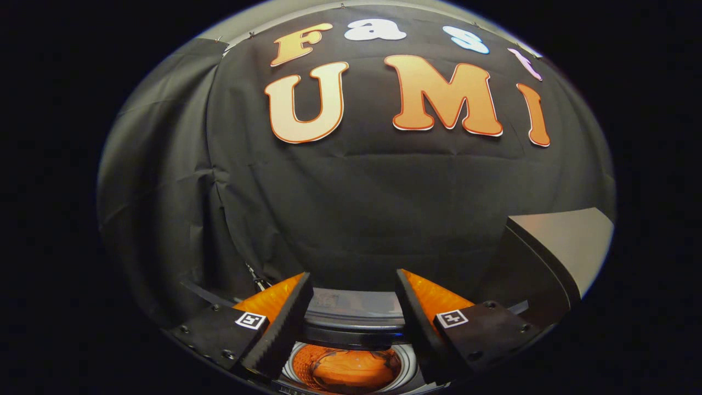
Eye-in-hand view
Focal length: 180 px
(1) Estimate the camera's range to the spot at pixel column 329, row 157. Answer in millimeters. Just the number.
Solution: 537
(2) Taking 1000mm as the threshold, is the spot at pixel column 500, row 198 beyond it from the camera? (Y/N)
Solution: N
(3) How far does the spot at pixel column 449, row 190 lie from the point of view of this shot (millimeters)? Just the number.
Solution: 497
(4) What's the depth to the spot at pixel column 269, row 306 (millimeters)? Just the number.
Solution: 82
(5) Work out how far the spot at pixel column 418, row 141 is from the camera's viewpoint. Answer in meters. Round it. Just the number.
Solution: 0.47
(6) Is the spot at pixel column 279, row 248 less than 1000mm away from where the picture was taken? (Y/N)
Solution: Y
